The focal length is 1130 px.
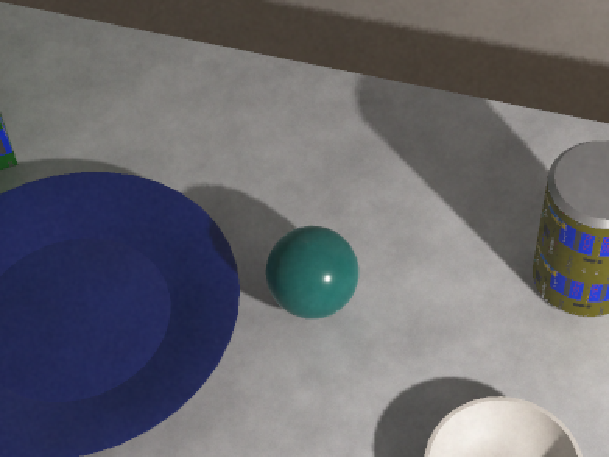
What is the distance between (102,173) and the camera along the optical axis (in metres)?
0.877

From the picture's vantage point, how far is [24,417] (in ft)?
2.502

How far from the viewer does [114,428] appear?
745 mm

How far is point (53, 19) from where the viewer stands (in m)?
1.019

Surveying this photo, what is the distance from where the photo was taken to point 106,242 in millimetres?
856

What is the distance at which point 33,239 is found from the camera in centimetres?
85.9

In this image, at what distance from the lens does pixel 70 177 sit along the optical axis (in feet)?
2.877

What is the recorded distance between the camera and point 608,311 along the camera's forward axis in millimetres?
784

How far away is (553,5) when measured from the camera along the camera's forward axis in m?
1.216
